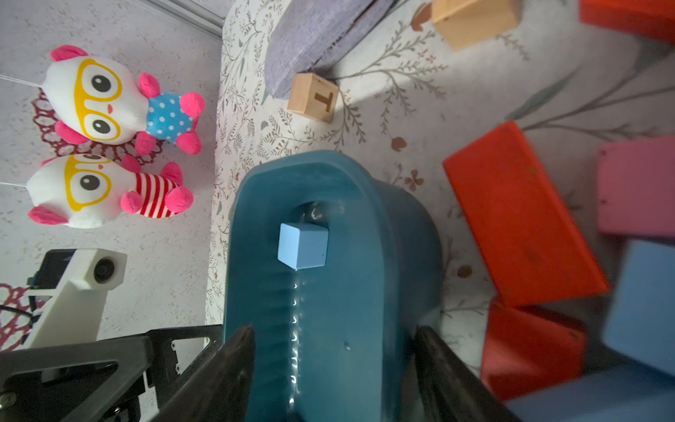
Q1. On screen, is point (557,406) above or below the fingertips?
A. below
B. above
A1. A. below

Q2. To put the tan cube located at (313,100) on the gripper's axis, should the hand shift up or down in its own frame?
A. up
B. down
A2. A. up

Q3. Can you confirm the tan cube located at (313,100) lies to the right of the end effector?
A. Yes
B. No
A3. B. No

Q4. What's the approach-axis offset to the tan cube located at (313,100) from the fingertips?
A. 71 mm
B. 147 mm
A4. B. 147 mm

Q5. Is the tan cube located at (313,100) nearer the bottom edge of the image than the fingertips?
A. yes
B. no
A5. B. no

